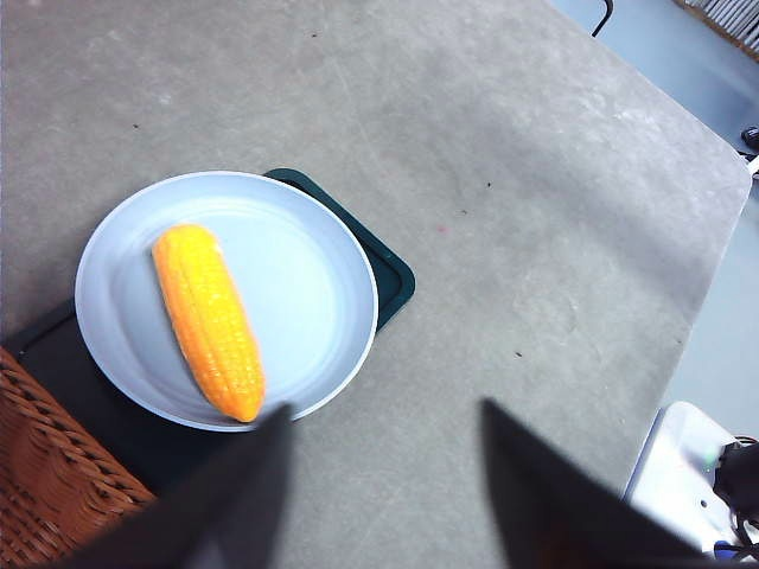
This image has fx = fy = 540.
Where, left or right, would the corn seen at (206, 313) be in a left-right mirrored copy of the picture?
Right

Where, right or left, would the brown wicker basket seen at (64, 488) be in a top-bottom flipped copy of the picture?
Left

